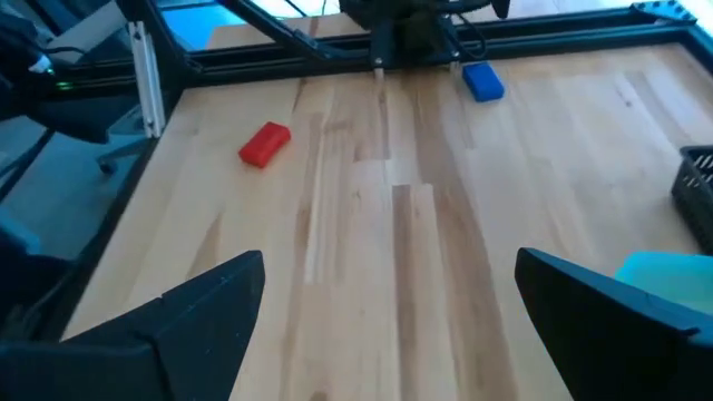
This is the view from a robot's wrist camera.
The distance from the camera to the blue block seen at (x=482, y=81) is 18.4 inches.
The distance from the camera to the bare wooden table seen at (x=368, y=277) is 13.3 inches.
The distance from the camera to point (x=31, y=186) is 66.0 inches.
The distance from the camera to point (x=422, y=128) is 17.7 inches.
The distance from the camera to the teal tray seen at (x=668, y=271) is 10.2 inches.
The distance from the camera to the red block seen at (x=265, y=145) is 17.3 inches.
